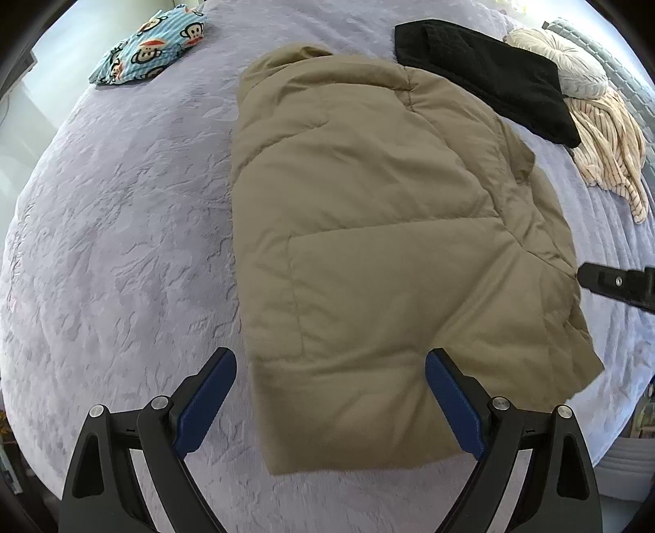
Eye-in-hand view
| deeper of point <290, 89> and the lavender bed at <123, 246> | The lavender bed at <123, 246>. |
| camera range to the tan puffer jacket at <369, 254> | 10.8 centimeters. |
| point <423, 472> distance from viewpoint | 15.2 centimeters. |
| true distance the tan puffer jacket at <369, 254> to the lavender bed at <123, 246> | 24.5 centimeters. |
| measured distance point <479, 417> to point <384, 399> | 4.4 centimeters. |
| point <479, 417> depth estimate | 6.0 centimeters. |
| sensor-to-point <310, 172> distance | 11.8 centimeters. |
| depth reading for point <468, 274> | 10.6 centimeters. |
